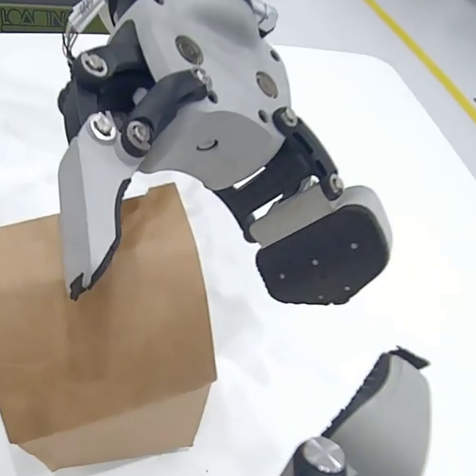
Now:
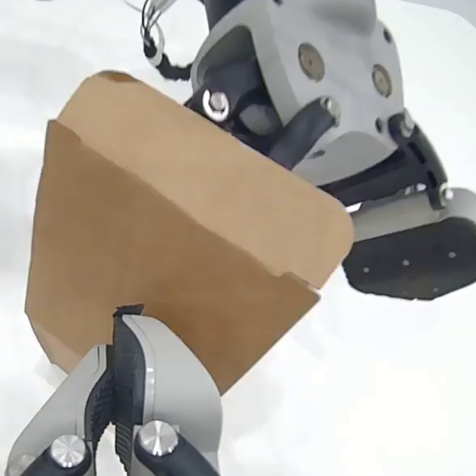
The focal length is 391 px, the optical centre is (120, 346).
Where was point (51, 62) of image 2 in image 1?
[27, 100]
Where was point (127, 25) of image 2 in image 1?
hidden
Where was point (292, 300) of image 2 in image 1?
moved
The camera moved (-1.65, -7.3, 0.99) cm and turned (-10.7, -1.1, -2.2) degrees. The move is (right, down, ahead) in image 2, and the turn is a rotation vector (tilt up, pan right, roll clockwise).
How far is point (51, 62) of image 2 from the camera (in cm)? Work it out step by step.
Same point in image 1: (27, 100)
Lens distortion: too large to triangulate
Depth by eye ≈ 30.9 cm
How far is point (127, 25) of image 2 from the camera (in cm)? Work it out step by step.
Same point in image 1: hidden, so can't triangulate
Depth by eye ≈ 32.4 cm
